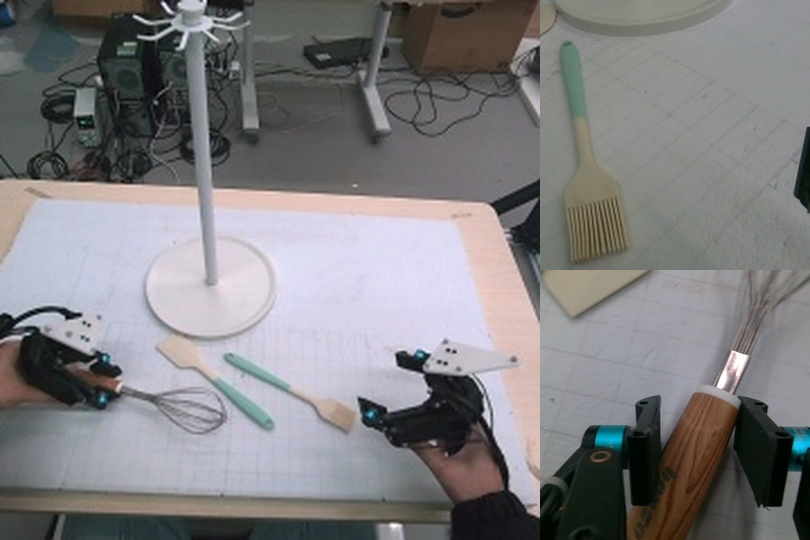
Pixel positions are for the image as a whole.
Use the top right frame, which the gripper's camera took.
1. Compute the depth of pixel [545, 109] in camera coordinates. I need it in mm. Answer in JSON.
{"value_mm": 222}
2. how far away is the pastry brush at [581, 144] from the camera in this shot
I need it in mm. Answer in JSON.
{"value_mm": 195}
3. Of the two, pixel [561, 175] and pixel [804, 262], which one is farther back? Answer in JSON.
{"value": "pixel [561, 175]"}
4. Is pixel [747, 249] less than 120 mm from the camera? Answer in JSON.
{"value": false}
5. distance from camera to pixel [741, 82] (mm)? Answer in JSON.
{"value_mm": 241}
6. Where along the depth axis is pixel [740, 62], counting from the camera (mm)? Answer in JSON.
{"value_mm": 256}
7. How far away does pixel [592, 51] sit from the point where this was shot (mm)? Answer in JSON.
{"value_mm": 269}
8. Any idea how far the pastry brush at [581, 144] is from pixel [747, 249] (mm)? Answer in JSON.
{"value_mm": 114}
